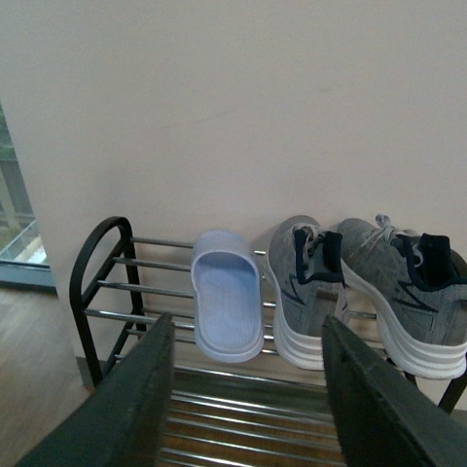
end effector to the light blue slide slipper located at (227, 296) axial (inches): 12
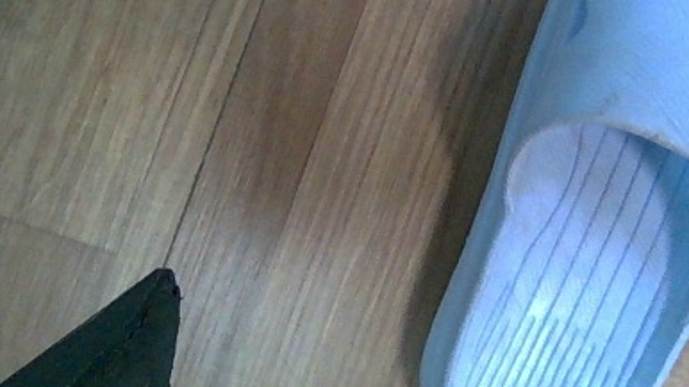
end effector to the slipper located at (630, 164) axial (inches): 6
